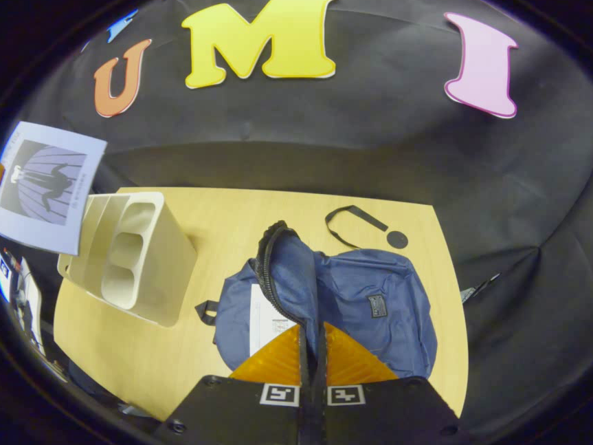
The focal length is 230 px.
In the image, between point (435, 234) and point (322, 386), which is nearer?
point (322, 386)

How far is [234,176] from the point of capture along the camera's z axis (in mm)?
653

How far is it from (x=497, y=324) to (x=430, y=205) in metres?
0.578

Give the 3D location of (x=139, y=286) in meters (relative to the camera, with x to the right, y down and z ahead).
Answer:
(-0.239, 0.098, 0.266)

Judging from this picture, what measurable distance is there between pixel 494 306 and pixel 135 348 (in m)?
1.166

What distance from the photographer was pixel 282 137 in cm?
50.4

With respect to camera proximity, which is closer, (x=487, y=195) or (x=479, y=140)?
(x=479, y=140)

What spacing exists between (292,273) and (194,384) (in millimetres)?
372

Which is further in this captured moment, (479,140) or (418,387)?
(479,140)

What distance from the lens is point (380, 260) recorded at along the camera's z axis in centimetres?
42.7

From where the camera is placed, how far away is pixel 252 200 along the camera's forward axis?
0.648 meters

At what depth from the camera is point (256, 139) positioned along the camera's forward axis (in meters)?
0.521

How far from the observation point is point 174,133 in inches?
21.18

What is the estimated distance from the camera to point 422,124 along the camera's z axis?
15.21 inches

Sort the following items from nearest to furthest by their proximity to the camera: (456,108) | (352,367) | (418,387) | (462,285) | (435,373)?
(418,387) → (352,367) → (435,373) → (456,108) → (462,285)

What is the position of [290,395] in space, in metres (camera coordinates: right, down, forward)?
(-0.004, 0.069, 0.058)

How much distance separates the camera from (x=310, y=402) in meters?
0.057

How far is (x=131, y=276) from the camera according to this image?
1.072 ft

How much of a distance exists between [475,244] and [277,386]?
795mm

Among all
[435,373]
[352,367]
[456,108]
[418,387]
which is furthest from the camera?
[456,108]

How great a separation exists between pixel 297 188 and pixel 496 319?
0.904 metres

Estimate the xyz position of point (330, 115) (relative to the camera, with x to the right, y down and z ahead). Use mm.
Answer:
(67, -263, 434)

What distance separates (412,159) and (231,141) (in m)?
0.446
